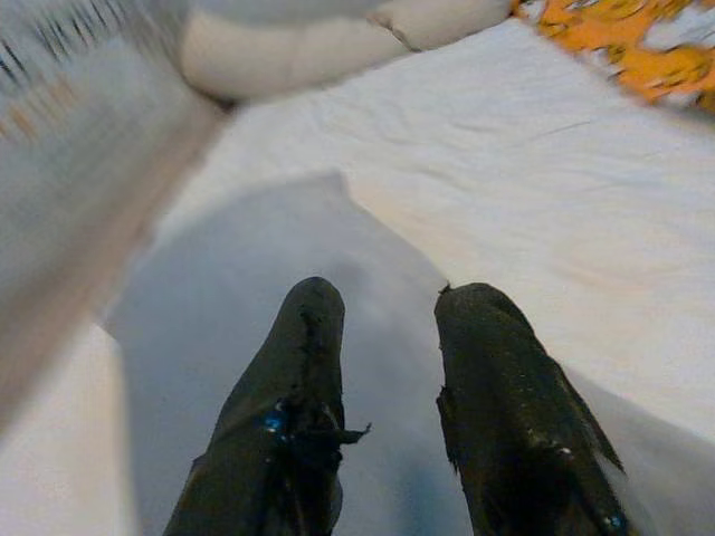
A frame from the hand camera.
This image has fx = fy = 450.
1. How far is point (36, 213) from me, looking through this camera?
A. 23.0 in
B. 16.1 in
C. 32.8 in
A
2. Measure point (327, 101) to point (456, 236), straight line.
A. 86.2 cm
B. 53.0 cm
B
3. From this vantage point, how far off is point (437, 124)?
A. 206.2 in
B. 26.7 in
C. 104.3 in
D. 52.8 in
B
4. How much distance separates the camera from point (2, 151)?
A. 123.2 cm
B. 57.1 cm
B
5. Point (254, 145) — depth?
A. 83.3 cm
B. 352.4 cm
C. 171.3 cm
A
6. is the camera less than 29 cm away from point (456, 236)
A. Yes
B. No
B
